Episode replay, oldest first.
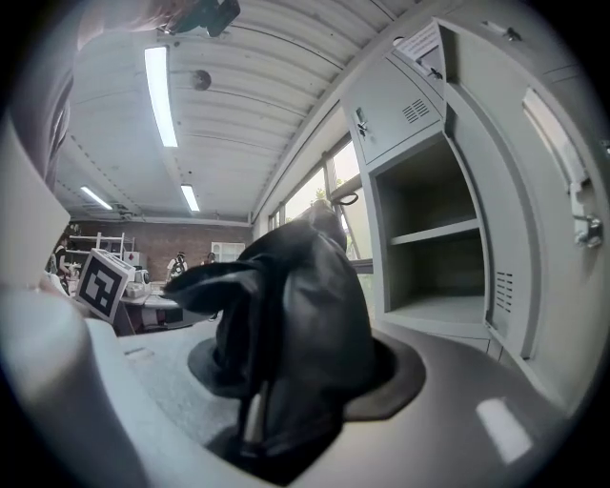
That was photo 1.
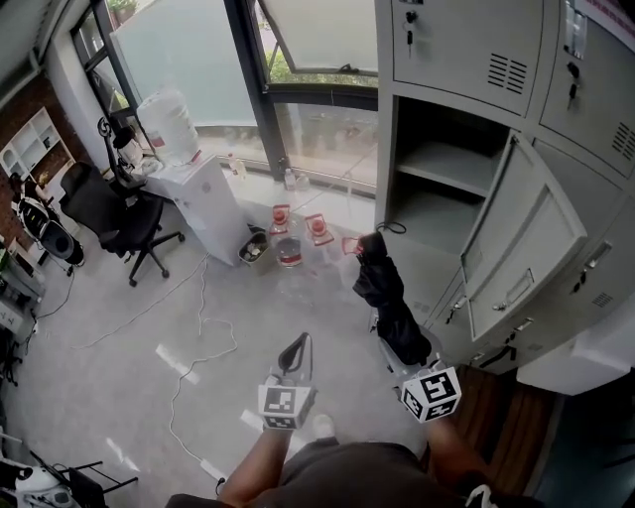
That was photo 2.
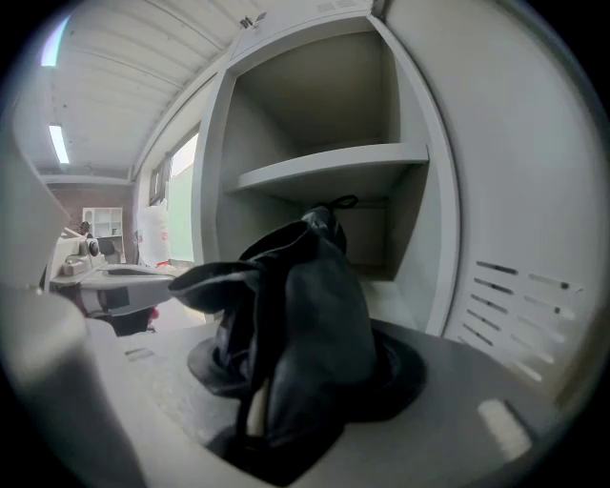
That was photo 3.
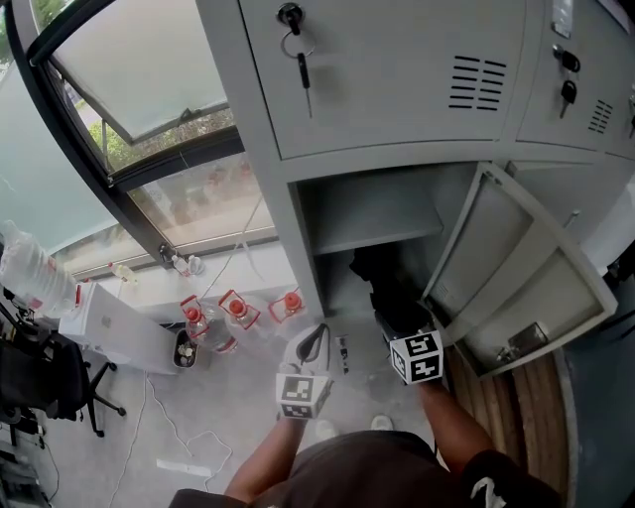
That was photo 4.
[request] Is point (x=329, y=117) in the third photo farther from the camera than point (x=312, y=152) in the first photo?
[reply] No
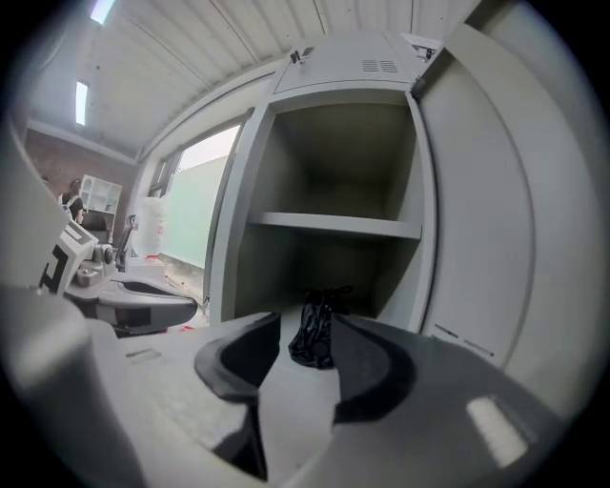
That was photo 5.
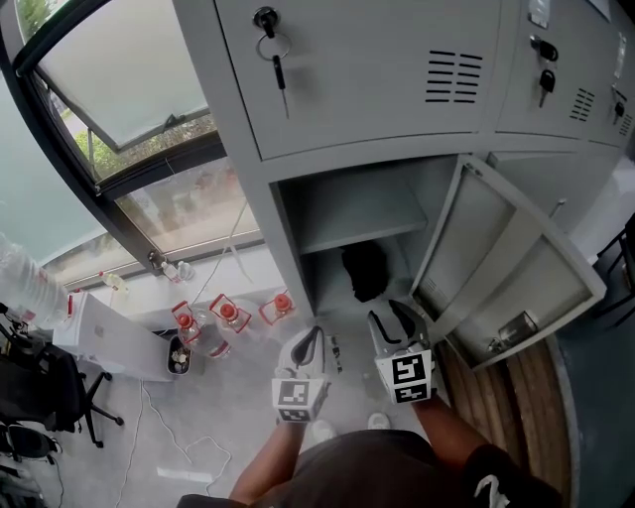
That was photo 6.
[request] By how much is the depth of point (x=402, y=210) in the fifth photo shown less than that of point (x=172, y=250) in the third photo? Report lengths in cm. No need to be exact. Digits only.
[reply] 149
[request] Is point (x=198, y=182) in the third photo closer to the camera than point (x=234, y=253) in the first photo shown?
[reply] Yes
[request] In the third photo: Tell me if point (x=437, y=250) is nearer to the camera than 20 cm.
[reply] Yes
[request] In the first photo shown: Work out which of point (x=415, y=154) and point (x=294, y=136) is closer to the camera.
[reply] point (x=415, y=154)
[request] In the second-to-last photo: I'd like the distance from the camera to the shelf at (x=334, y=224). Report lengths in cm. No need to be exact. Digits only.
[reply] 21
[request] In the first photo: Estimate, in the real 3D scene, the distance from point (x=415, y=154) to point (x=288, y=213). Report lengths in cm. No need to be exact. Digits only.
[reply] 290
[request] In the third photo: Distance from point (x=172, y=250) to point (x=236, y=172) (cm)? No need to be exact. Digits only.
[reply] 249
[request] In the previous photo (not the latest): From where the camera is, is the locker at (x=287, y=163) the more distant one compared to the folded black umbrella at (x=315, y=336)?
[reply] Yes
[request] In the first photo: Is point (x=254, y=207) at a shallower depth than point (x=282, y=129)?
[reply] No
